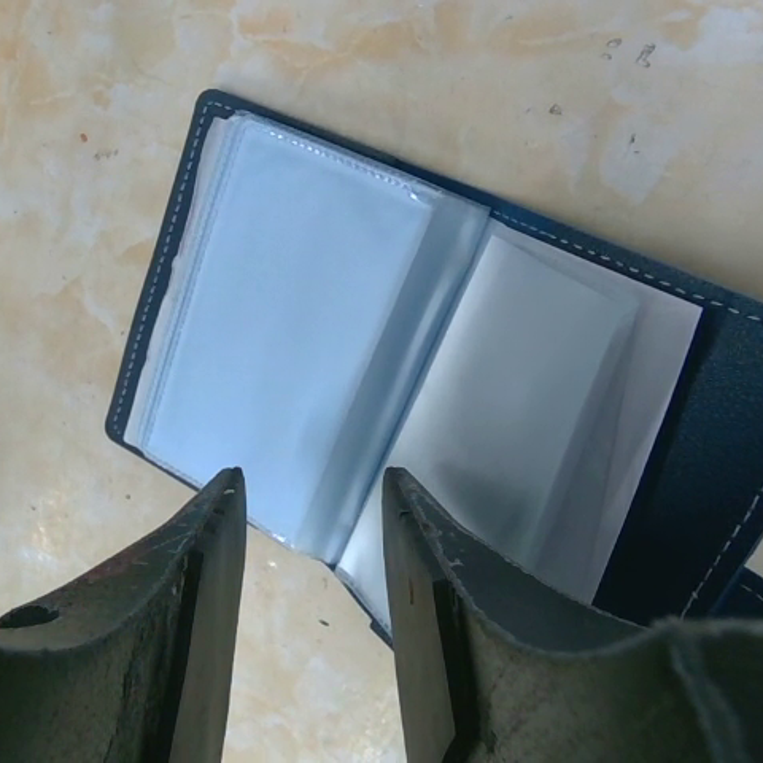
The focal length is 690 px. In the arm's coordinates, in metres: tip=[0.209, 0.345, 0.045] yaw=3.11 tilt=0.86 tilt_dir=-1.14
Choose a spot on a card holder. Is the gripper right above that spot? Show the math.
Card holder: pixel (755, 414)
Going straight down, the gripper lands at: (355, 461)
Gap right in the picture ≈ 0.083 m
Gap up in the picture ≈ 0.018 m
Picture right, in the arm's axes = (cos(yaw), sin(yaw)) = (cos(3.11), sin(3.11)) = (-1.000, 0.032)
Picture up, in the arm's axes = (-sin(yaw), cos(yaw)) = (-0.032, -1.000)
Move = gap right × picture right + gap up × picture up = 0.083 × (-1.000, 0.032) + 0.018 × (-0.032, -1.000) = (-0.084, -0.015) m
Target = tip + move = (0.209, 0.345) + (-0.084, -0.015) = (0.125, 0.330) m
Distance to move = √((-0.084)² + (-0.015)²) = 0.085 m
Lined up (within 0.02 m)? 0.085 ≥ 0.02, so no
